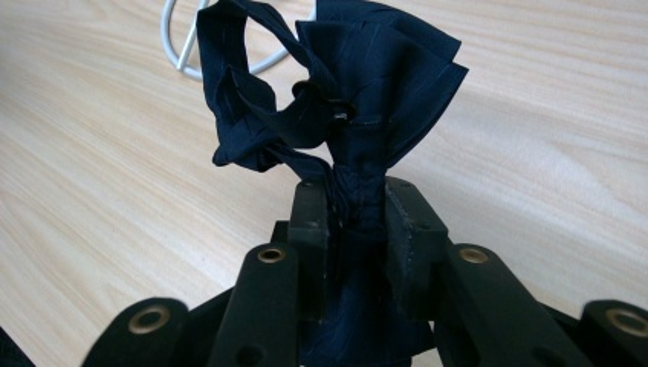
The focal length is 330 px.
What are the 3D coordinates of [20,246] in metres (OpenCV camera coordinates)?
(-0.228, 0.048, 0.248)

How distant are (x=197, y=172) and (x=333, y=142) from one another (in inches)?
5.99

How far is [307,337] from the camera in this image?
0.088 metres

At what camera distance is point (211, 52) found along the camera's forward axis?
100 millimetres

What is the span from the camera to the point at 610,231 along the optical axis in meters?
0.150

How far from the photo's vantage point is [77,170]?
0.253 meters

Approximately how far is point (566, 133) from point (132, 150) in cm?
27.3

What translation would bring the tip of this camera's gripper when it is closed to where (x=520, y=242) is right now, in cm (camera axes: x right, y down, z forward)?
(8.6, 2.2, 4.6)

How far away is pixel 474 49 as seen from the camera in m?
0.191

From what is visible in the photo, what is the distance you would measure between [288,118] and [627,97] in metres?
0.177

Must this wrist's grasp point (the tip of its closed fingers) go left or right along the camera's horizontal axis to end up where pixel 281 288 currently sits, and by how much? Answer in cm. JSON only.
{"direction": "left", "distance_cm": 1.6}

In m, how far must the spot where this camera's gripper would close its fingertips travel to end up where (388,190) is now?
0.022

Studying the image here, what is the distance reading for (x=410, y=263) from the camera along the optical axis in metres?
0.075

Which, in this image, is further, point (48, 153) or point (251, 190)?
point (48, 153)

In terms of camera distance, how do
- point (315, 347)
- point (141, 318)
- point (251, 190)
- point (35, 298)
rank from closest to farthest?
point (141, 318), point (315, 347), point (251, 190), point (35, 298)

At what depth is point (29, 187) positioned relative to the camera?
0.264 metres

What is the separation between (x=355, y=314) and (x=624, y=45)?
0.198m

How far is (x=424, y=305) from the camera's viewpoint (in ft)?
0.254

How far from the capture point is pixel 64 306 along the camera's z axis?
0.725 ft

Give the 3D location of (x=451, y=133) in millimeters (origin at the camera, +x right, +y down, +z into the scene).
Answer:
(70, -27, 182)

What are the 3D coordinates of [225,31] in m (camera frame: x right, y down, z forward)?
(-0.029, -0.045, 0.099)

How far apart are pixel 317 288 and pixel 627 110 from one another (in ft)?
0.598

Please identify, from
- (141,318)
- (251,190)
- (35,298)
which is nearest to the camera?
(141,318)

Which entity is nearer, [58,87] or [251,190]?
[251,190]

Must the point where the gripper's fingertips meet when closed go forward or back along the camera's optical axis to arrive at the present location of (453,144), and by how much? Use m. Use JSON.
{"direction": "forward", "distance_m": 0.068}

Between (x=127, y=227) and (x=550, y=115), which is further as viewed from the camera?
(x=127, y=227)
